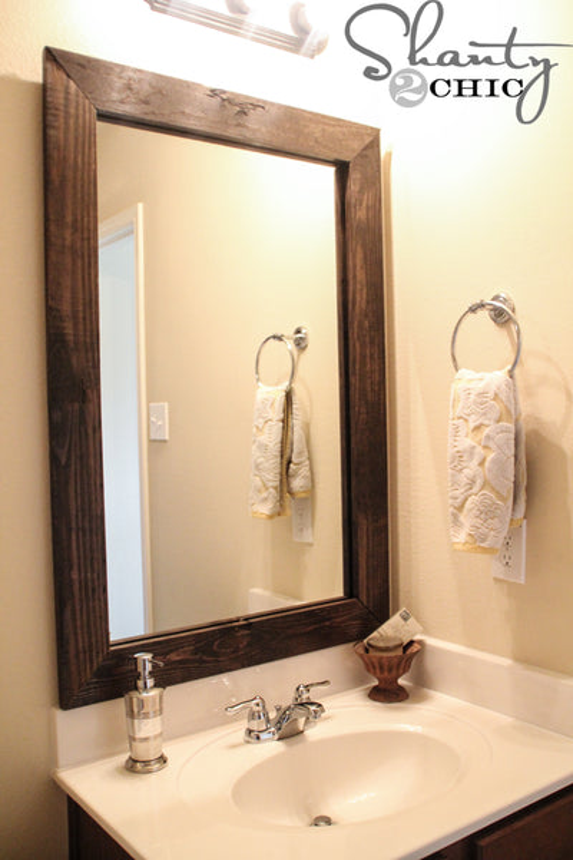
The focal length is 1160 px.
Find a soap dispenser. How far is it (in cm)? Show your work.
Position in the image: (145, 720)
Edge pixels: (145, 651), (145, 773)
Size in pixels = 773 - 651 = 122 px
Actual size: about 20.6 cm
Distance from the camera = focal length * actual size / size in pixels = 1160 * 20.6 / 122 = 195.9 cm
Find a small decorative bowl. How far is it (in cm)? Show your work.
Position in the image: (387, 671)
Edge pixels: (387, 701), (388, 654)
Size in pixels = sqrt((388 - 387)^2 + (701 - 654)^2) = 47 px
Actual size: about 9.1 cm
Distance from the camera = focal length * actual size / size in pixels = 1160 * 9.1 / 47 = 224.6 cm
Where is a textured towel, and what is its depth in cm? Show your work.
Position in the image: (484, 460)
Edge pixels: (484, 551), (486, 373)
Size in pixels = sqrt((486 - 484)^2 + (551 - 373)^2) = 178 px
Actual size: about 31.4 cm
Distance from the camera = focal length * actual size / size in pixels = 1160 * 31.4 / 178 = 204.6 cm
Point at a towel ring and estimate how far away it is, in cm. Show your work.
Position in the image: (497, 316)
Edge pixels: (450, 349), (514, 308)
Size in pixels = sqrt((514 - 450)^2 + (349 - 308)^2) = 76 px
Actual size: about 14.0 cm
Distance from the camera = focal length * actual size / size in pixels = 1160 * 14.0 / 76 = 213.7 cm
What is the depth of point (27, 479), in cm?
198.5
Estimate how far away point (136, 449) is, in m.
2.106
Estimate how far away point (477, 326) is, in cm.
219.7
